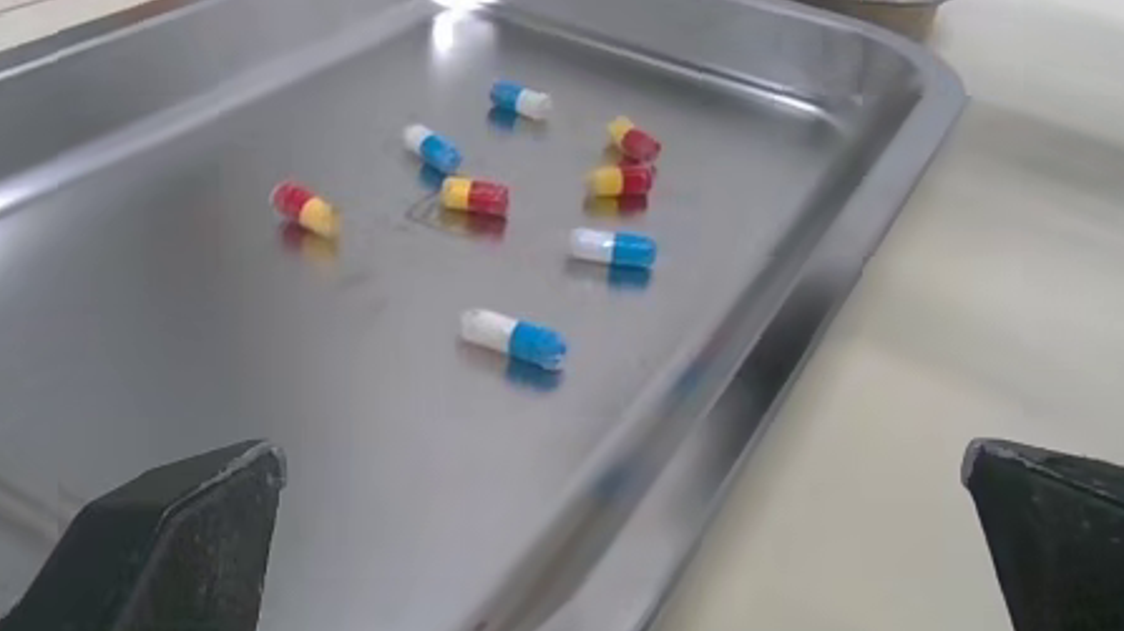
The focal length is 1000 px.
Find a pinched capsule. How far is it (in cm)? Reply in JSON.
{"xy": [536, 345], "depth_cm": 20.5}
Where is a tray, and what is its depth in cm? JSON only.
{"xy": [23, 282], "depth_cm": 21.1}
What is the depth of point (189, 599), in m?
0.08
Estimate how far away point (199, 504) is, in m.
0.08
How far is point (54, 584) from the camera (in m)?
0.07
